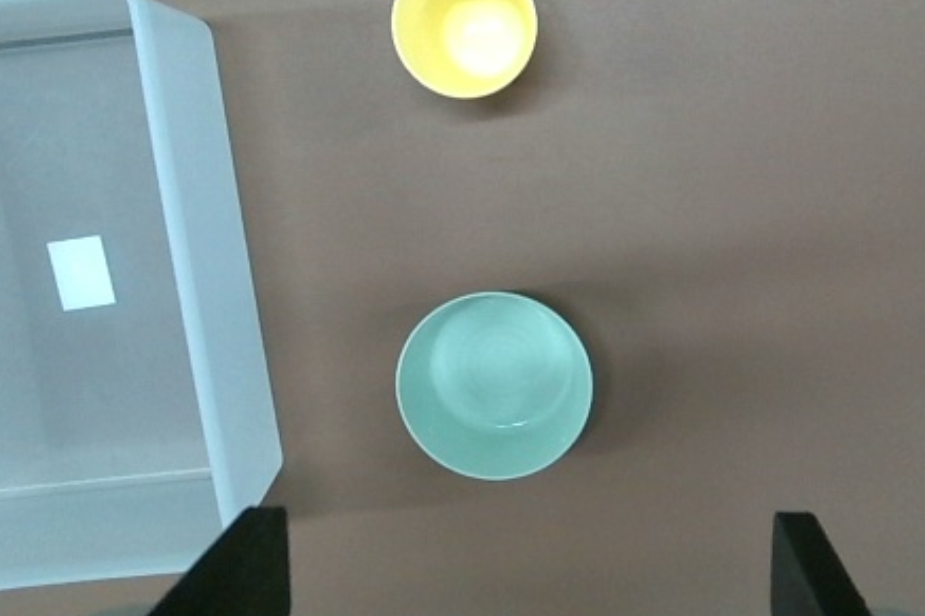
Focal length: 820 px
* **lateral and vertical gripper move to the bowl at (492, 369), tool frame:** Left 5.1cm and down 7.0cm.
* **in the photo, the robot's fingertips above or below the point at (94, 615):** Above.
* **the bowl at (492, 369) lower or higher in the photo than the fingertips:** Higher.
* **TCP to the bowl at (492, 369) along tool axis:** 36.2cm.
